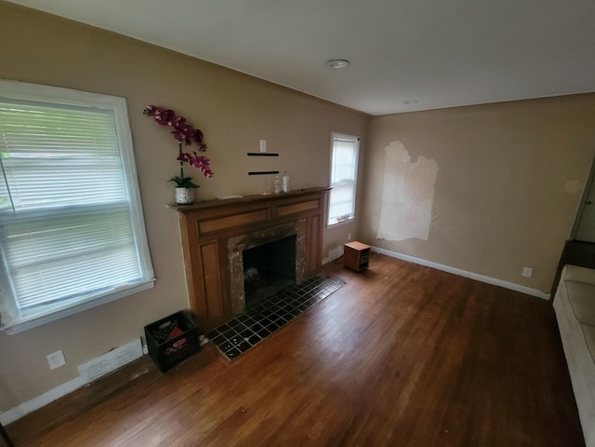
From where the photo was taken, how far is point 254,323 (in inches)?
93.0

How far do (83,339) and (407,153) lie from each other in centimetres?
415

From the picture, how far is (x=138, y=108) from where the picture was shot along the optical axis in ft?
5.37

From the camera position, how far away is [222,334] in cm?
221

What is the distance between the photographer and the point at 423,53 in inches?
63.1

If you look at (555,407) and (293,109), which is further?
(293,109)

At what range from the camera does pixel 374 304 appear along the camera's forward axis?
8.95ft

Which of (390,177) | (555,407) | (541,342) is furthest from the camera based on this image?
(390,177)

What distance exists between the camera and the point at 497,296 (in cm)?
291

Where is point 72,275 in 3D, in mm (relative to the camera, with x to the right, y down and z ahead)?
(-1463, 336, 1561)

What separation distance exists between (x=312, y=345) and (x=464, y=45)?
2431 mm

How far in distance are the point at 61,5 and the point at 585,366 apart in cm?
362

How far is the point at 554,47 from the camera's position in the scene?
1472 mm

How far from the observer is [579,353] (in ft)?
5.34

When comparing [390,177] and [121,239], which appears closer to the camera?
[121,239]

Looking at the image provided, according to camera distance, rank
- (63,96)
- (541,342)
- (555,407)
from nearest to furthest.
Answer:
1. (63,96)
2. (555,407)
3. (541,342)

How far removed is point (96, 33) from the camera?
4.71ft

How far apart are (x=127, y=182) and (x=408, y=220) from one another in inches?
143

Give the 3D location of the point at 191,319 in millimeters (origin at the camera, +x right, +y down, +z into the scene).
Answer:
(-932, 842, 2096)

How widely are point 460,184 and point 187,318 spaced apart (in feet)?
11.9

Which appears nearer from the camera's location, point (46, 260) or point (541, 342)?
point (46, 260)

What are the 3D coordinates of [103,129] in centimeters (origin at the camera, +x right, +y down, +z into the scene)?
(-124, -60, 153)

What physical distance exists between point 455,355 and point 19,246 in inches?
124
